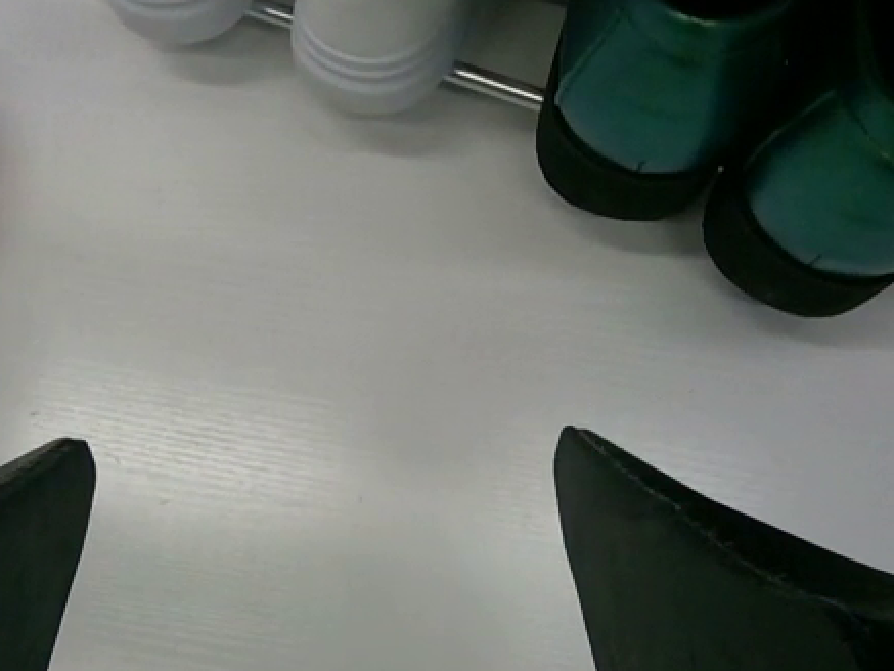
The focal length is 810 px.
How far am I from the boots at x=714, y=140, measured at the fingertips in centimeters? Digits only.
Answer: 20.2
